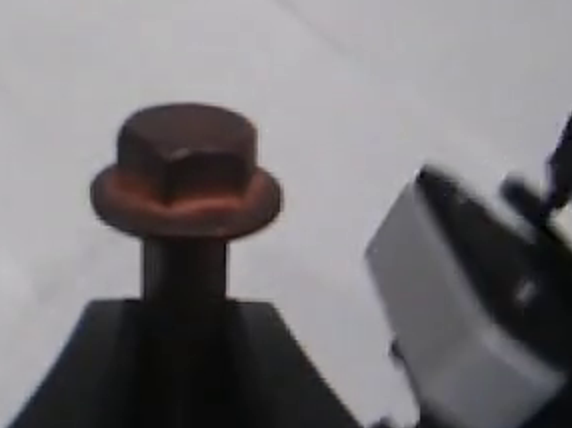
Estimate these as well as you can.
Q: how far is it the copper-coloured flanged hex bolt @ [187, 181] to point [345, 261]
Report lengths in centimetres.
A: 42 centimetres
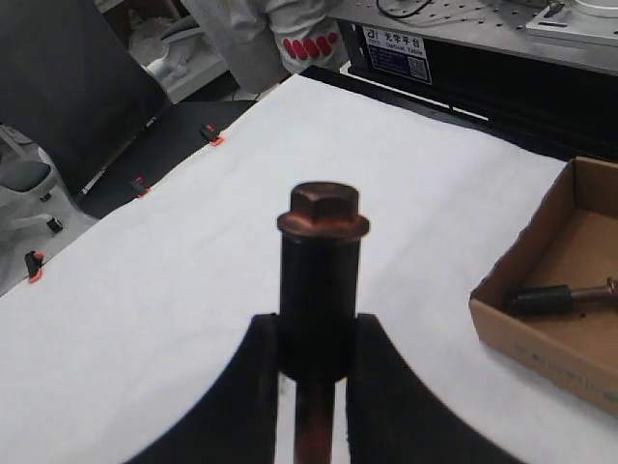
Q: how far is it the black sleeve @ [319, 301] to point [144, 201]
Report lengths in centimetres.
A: 59 centimetres
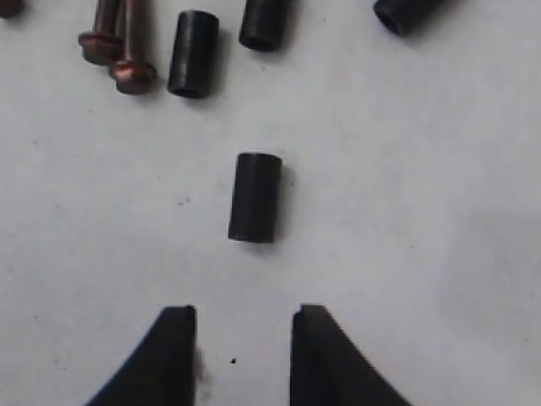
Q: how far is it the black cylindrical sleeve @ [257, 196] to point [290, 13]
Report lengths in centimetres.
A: 8 centimetres
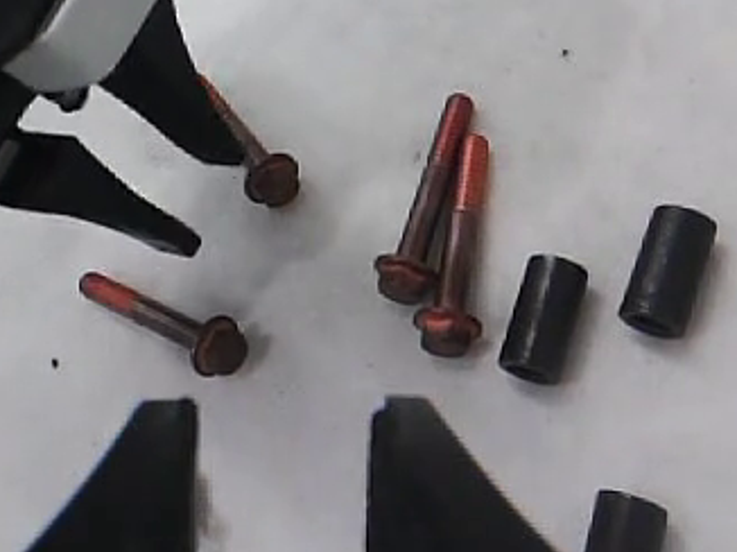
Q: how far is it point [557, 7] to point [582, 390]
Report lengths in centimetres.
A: 13 centimetres
